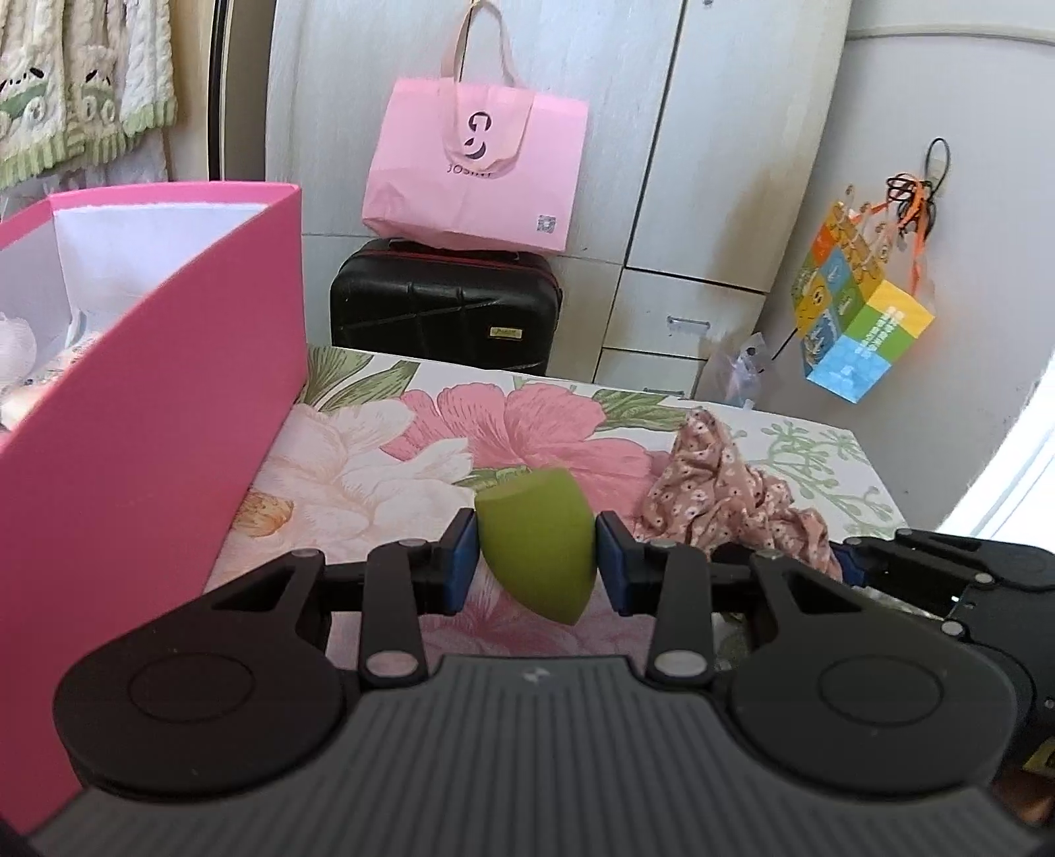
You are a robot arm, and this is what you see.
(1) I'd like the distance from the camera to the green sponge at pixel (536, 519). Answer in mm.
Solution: 135 millimetres
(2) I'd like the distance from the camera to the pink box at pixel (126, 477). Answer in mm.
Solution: 102 millimetres
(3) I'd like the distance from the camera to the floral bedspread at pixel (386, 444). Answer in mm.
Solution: 235 millimetres
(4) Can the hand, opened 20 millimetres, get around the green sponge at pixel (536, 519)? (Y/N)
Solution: N
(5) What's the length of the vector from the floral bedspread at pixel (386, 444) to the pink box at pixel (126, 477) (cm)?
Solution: 13.9 centimetres
